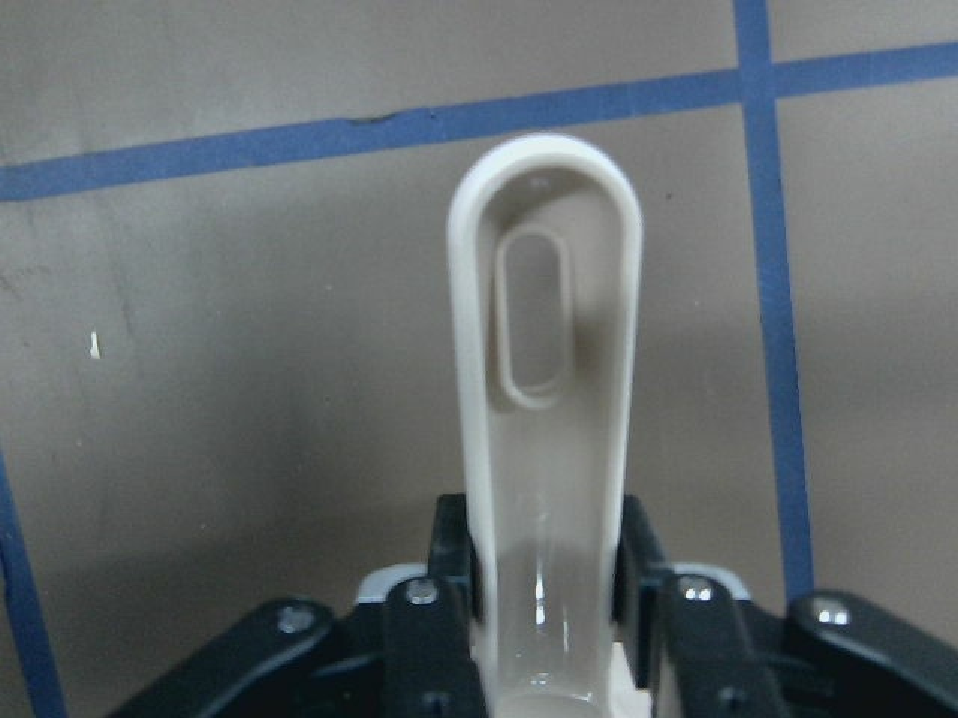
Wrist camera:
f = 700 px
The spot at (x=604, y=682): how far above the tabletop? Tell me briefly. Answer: It's 6.0 centimeters up.
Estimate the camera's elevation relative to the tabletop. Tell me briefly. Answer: It's 20.5 centimeters up.
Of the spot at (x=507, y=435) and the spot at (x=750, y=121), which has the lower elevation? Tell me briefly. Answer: It's the spot at (x=750, y=121).
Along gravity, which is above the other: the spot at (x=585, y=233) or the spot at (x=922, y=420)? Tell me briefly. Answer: The spot at (x=585, y=233) is higher.
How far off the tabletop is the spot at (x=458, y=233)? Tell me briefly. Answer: Its height is 9.0 centimeters.
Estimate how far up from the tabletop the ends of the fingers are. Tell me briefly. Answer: The tips are 5.3 centimeters up.
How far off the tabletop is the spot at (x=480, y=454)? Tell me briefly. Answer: It's 7.5 centimeters up.
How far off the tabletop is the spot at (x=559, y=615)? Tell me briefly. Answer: Its height is 5.8 centimeters.
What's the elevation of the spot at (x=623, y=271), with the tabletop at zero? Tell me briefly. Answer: It's 8.6 centimeters up.
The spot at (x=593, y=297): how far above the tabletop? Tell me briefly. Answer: Its height is 8.0 centimeters.
